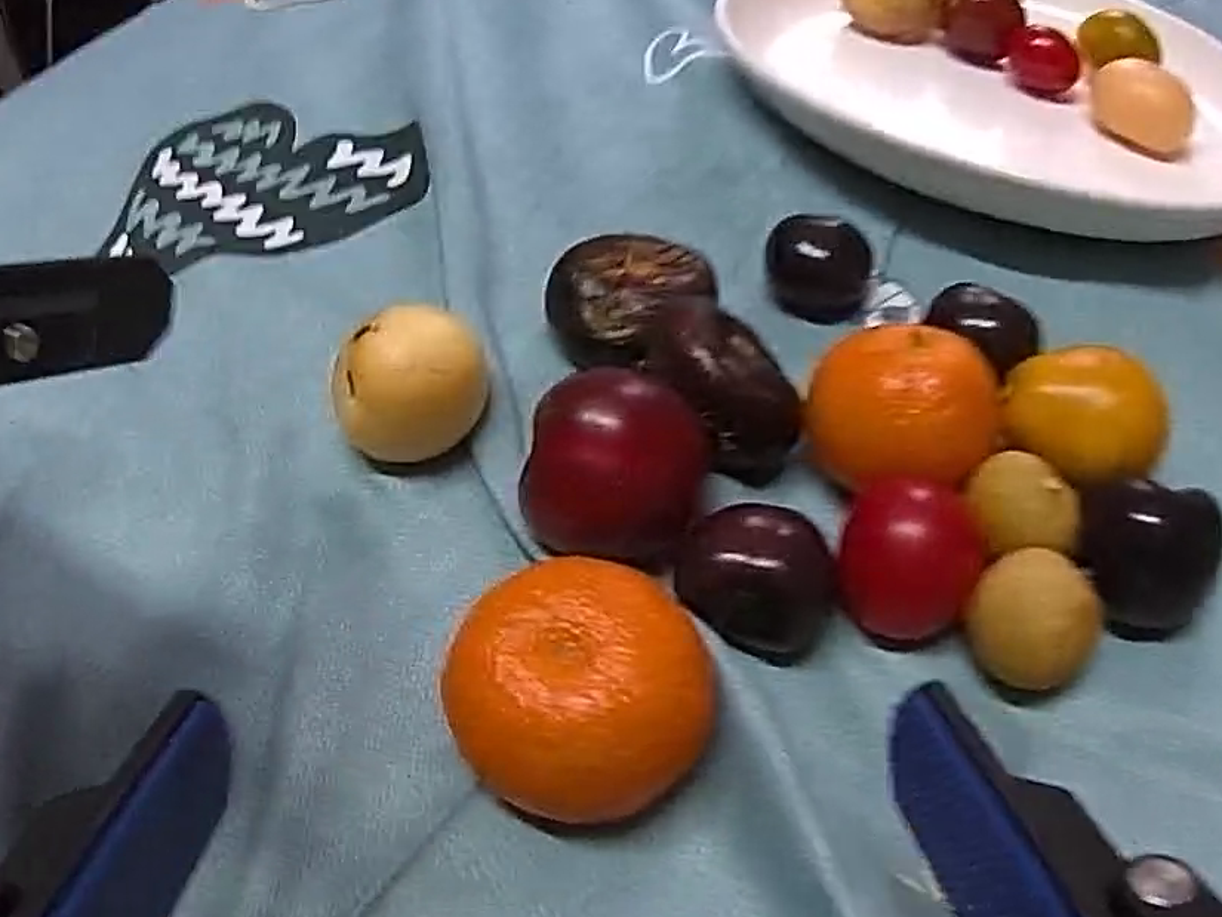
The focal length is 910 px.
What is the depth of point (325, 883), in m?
0.144
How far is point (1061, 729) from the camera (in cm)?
15.6
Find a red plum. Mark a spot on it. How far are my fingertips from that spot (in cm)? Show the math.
Where the fingertips would meet: pixel (572, 700), depth ≈ 12.9 cm
Red plum: pixel (615, 468), depth ≈ 17.6 cm
Ahead = object depth - fingertip depth = 17.6 - 12.9 = 4.7 cm
Right of the fingertips ≈ 0.9 cm
Down from the fingertips ≈ -3.3 cm
Distance = √(ahead² + right² + down²) = √(4.7² + 0.9² + (-3.3)²) = 5.8 cm
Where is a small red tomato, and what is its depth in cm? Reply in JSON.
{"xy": [1040, 61], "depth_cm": 31.6}
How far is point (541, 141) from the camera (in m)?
0.329
